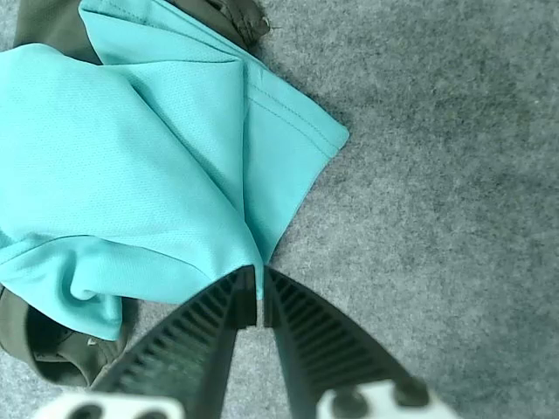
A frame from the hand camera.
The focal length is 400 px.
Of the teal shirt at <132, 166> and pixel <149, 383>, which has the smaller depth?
pixel <149, 383>
